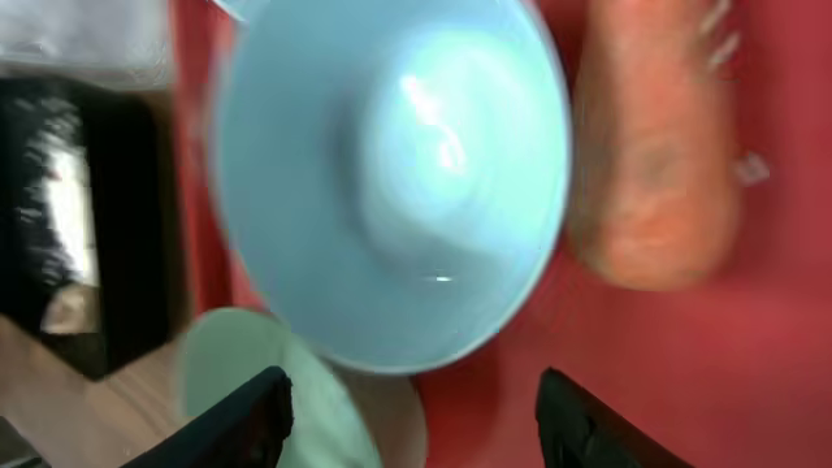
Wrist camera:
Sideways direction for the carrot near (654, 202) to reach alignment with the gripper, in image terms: left.
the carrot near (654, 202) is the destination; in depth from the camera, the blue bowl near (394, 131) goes closer
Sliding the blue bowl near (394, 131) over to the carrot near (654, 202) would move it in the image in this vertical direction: down.
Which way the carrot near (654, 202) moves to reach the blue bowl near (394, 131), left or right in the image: left.
